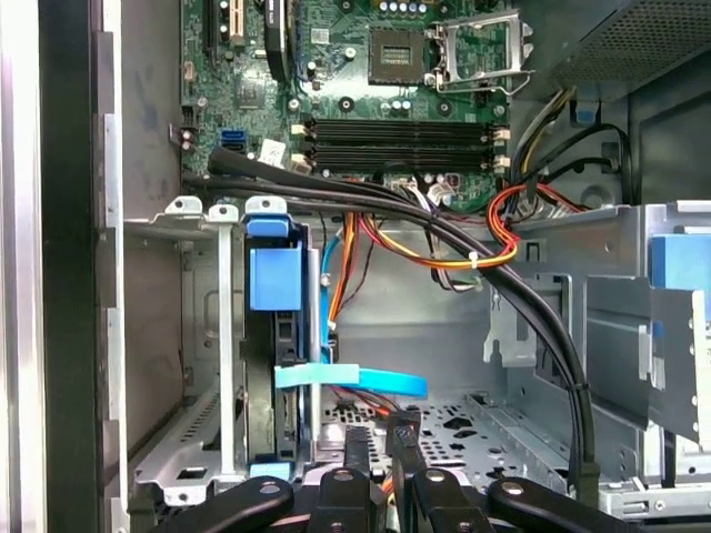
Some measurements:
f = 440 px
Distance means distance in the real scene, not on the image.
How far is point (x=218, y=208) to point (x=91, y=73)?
67 mm
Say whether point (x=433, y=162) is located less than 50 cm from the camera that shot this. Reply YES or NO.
YES
